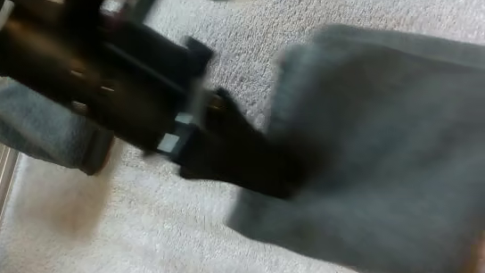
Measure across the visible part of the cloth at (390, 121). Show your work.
Actual size ≈ 16.0 cm
Edge pixels: (344, 264), (419, 35)
Size in pixels = √((419 - 344)² + (264 - 35)²) = 241 px
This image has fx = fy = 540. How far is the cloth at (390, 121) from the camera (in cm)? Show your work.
Depth = focal length · actual size / size in pixels = 540 · 16.0 / 241 = 35.9 cm
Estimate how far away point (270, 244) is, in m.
0.41
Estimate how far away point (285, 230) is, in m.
0.39
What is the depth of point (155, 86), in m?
0.28
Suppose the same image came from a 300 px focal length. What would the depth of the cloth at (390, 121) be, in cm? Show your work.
Depth = focal length · actual size / size in pixels = 300 · 16.0 / 241 = 19.9 cm
